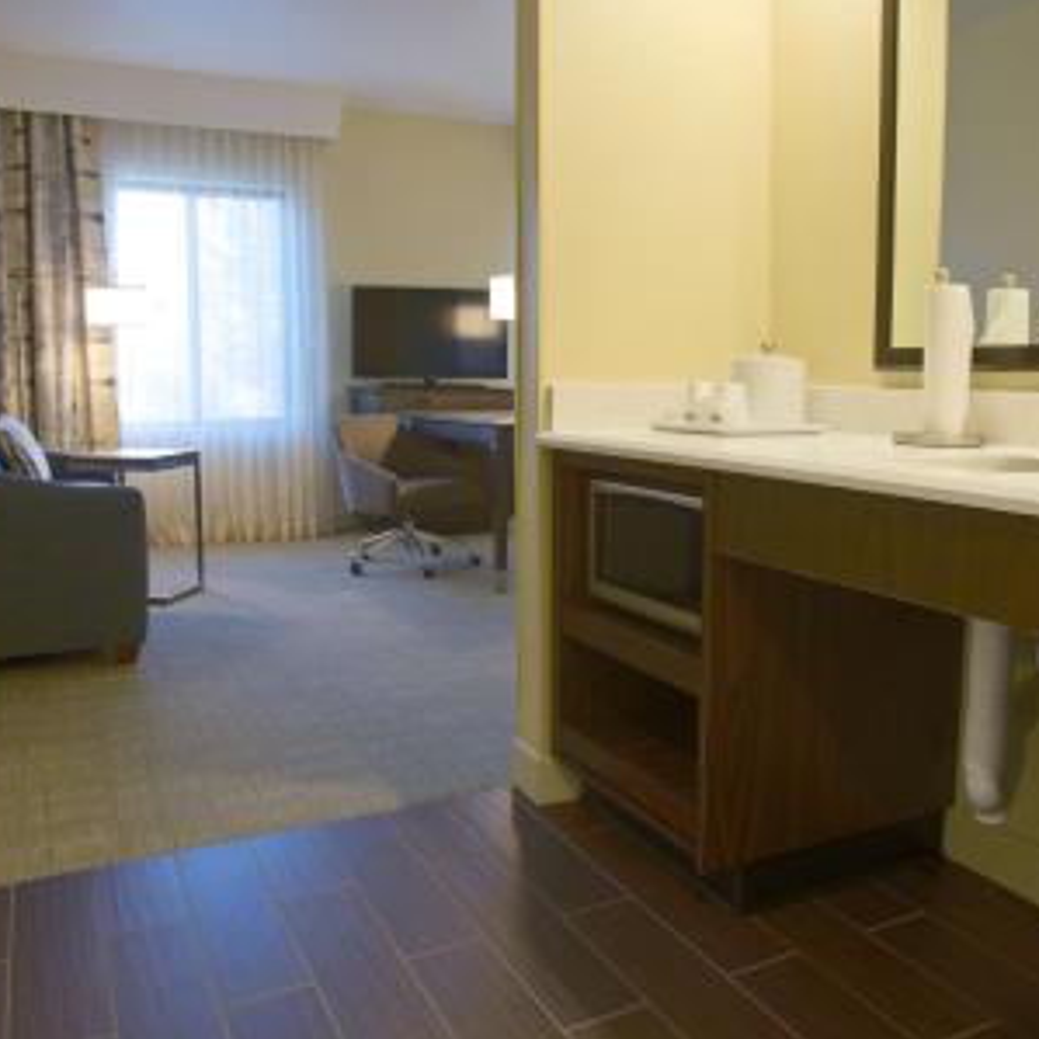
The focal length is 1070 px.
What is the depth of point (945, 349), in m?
1.877
